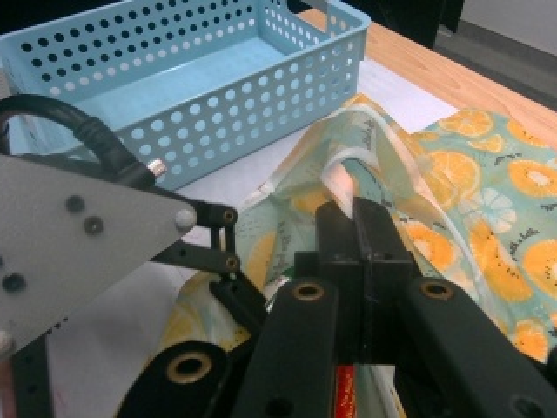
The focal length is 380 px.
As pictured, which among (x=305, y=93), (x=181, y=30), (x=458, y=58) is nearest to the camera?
(x=305, y=93)

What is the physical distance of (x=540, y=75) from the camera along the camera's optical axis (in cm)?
140.8

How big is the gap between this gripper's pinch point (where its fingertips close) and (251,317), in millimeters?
86

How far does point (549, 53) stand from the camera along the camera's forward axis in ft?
4.53

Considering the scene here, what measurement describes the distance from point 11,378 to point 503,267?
25.9 cm

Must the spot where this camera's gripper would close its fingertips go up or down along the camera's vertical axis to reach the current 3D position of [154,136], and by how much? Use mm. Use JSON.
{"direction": "up", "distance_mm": 59}

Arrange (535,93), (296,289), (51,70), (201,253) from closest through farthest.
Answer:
1. (296,289)
2. (201,253)
3. (51,70)
4. (535,93)

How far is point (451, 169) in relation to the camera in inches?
11.77

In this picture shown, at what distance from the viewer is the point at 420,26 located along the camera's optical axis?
1276 mm

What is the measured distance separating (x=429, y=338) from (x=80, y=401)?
24.3cm

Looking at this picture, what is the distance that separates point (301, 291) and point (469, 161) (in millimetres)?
278

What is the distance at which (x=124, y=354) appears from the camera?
0.25 metres

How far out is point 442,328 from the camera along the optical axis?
58mm

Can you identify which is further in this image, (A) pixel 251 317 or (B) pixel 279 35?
(B) pixel 279 35

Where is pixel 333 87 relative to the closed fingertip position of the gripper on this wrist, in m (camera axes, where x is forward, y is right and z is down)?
(0.238, 0.032, -0.119)

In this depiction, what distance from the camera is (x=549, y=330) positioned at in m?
0.21

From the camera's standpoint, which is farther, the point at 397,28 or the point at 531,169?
the point at 397,28

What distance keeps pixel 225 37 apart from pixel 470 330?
487mm

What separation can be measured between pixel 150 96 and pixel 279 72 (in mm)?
189

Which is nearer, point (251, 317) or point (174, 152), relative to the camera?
point (251, 317)

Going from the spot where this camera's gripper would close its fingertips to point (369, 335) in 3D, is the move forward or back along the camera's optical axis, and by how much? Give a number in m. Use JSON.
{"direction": "back", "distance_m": 0.032}

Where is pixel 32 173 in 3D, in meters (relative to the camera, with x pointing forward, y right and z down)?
(0.110, -0.067, -0.010)

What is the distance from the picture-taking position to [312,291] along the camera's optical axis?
7.3 centimetres

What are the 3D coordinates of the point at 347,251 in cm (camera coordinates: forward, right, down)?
(8.5, 1.6, 1.0)

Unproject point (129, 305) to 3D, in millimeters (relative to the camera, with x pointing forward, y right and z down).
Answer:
(270, -101, 66)

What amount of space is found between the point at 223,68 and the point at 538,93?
1.41 m

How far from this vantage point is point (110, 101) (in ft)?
1.41
